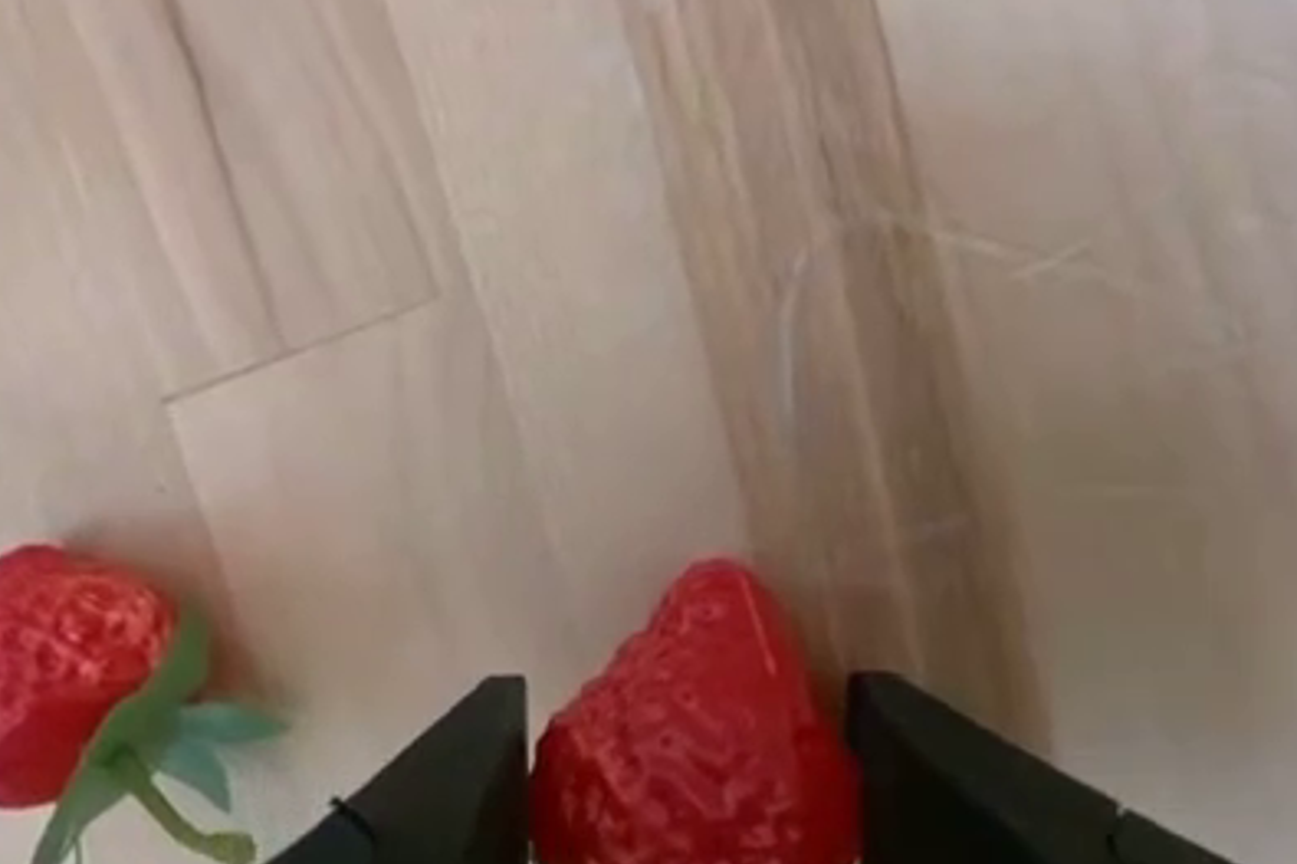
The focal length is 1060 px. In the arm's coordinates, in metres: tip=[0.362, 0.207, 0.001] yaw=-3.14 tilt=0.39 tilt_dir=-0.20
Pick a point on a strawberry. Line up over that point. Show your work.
Strawberry: pixel (697, 747)
Spot straight below the gripper: (687, 718)
Error right in the image ≈ 0.006 m
Error up in the image ≈ 0.007 m (measured parallel to the ground, though from here the point appears below the landing spot)
Image right, in the arm's axes = (cos(yaw), sin(yaw)) = (cos(-3.14), sin(-3.14)) = (-1.000, -0.002)
Image up, in the arm's axes = (-sin(yaw), cos(yaw)) = (0.002, -1.000)
Move = error right × image right + error up × image up = 0.006 × (-1.000, -0.002) + 0.007 × (0.002, -1.000) = (-0.006, -0.007) m
Target = tip + move = (0.362, 0.207) + (-0.006, -0.007) = (0.356, 0.200) m
Distance to move = √((-0.006)² + (-0.007)²) = 0.009 m
Already lined up (within 0.02 m)? 0.009 < 0.02, so yes
